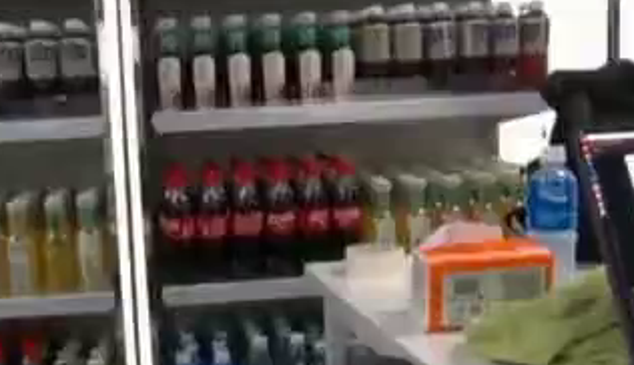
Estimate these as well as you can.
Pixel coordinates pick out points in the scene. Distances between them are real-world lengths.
The estimated distance from point (340,283) to point (61,259) is 0.60 m.
The distance from the camera to point (574,115) comes out to 1.23 m.
Of point (91,29) and point (340,283), the one sitting further away is point (91,29).
Measured in 3D, the distance from point (133,345) to point (315,259) is 0.43 m.
The photo places point (315,259) at a depth of 1.42 m.
From the lens, point (167,115) is about 1.33 m away.
From where the picture was taken, point (133,345) is about 1.22 m away.
The 3D distance between point (167,115) and point (91,29) comes to 0.25 m.
